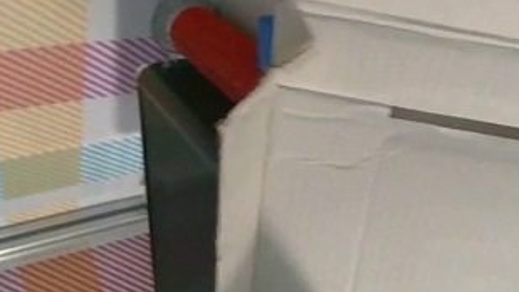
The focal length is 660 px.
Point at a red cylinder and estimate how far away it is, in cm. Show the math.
Position in the image: (212, 51)
Edge pixels: (191, 64), (229, 17)
Apparent span = sqrt((229 - 191)^2 + (64 - 17)^2) = 60 px
Actual span: about 4.2 cm
Distance from the camera = focal length * actual span / apparent span = 660 * 4.2 / 60 = 46.2 cm
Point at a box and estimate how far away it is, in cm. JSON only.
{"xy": [454, 234], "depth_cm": 23.5}
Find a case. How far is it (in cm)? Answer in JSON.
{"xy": [178, 217], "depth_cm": 47.7}
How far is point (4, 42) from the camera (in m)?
0.555
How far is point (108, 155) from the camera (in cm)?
76.9
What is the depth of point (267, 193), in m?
0.235
